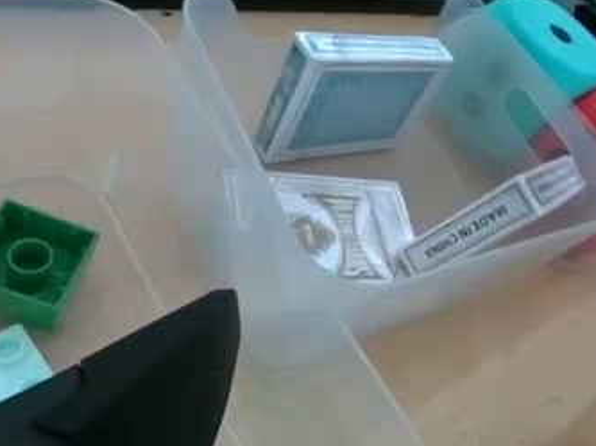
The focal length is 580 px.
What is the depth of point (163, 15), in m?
0.325
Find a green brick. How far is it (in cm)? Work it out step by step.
Position in the image: (27, 258)
Edges: (2, 317), (41, 212)
Size in pixels = √((41 - 2)² + (317 - 212)²) = 112 px
True size ≈ 3.6 cm
Distance from the camera = focal length · true size / size in pixels = 580 · 3.6 / 112 = 18.6 cm
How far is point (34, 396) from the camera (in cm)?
6.6
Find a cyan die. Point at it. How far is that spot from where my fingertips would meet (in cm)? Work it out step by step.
Where the fingertips would meet: pixel (425, 307), depth ≈ 11.0 cm
Cyan die: pixel (500, 97), depth ≈ 33.6 cm
Forward = object depth - fingertip depth = 33.6 - 11.0 = 22.6 cm
Right of the fingertips ≈ 6.4 cm
Down from the fingertips ≈ -8.2 cm
Straight-line distance = √(forward² + right² + down²) = √(22.6² + 6.4² + (-8.2)²) = 24.9 cm
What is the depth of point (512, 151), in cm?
33.8
